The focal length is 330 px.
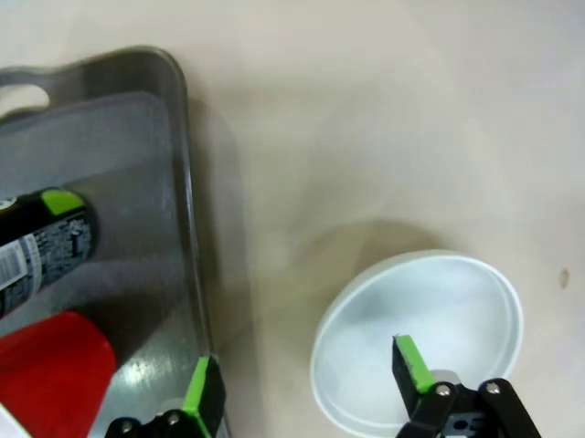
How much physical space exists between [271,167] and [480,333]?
0.150 metres

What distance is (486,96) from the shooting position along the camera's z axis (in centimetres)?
15.5

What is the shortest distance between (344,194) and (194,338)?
0.126 m

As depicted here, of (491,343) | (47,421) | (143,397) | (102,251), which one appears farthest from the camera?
(143,397)

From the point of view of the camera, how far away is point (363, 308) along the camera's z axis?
0.179m

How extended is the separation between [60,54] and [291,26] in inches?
5.87

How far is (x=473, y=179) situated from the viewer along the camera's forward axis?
167 mm

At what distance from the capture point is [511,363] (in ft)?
0.458

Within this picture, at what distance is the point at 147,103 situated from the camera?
0.160 meters

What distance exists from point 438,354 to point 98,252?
0.719 ft

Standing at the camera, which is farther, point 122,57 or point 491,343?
point 491,343

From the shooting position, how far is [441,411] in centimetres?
7.7

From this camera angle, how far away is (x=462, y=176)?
167 mm

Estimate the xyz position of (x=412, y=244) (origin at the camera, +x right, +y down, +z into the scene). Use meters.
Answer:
(0.067, 0.011, 0.177)

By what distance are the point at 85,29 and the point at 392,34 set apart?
0.184 metres

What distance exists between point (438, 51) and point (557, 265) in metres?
0.163

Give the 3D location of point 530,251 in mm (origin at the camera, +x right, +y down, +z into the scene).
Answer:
(154, 18, 175)

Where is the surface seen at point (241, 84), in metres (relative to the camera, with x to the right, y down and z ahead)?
(-0.026, -0.073, 0.161)

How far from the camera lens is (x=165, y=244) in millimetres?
178

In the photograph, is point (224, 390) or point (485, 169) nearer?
point (224, 390)

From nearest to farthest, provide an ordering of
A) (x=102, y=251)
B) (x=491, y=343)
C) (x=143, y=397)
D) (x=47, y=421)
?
(x=47, y=421)
(x=491, y=343)
(x=102, y=251)
(x=143, y=397)

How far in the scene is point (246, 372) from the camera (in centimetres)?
20.2

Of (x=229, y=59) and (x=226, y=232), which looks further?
(x=226, y=232)
